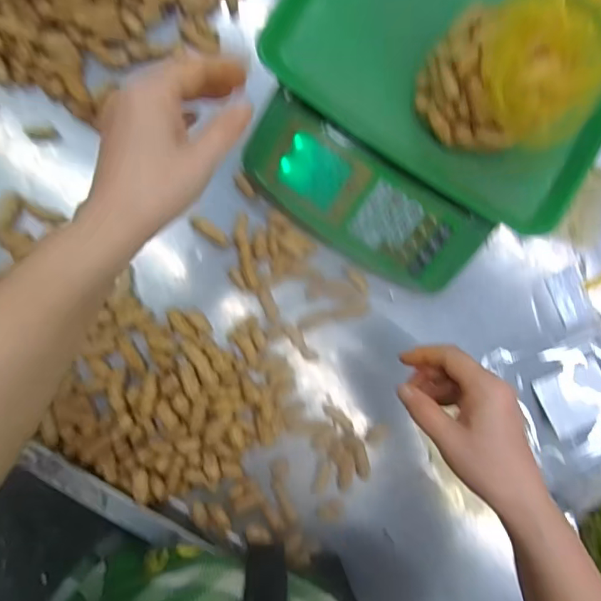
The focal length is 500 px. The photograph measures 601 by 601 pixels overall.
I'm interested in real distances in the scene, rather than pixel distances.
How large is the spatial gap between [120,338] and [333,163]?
0.25 meters

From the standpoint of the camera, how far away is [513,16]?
11.64 inches

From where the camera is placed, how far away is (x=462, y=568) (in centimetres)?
50.0

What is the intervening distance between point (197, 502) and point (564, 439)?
1.217 ft

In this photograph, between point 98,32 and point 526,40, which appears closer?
point 526,40

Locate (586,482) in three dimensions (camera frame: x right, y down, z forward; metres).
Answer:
(0.293, 0.186, 0.486)

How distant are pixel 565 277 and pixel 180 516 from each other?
463mm

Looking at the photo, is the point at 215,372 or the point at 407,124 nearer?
the point at 407,124

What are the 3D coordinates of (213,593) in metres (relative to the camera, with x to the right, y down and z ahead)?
(-0.060, 0.208, 0.364)

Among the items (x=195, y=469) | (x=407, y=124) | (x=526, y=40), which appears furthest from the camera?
(x=195, y=469)

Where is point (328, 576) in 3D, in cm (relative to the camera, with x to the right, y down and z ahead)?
(2.6, 24.0, 43.7)

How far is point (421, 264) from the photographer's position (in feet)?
1.54

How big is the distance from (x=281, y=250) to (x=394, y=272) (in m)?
0.11

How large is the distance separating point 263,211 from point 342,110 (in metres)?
0.14

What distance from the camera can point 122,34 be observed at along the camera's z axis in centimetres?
49.2

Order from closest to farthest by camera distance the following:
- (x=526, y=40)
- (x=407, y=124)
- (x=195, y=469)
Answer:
(x=526, y=40) < (x=407, y=124) < (x=195, y=469)

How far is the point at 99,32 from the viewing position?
0.49m

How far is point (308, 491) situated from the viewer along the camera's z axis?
0.48 metres

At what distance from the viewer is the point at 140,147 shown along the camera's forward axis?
0.906ft

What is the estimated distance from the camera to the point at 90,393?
18.79 inches

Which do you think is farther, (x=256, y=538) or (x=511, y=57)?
(x=256, y=538)

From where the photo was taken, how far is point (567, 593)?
0.953ft

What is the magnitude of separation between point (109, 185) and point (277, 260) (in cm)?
22.9
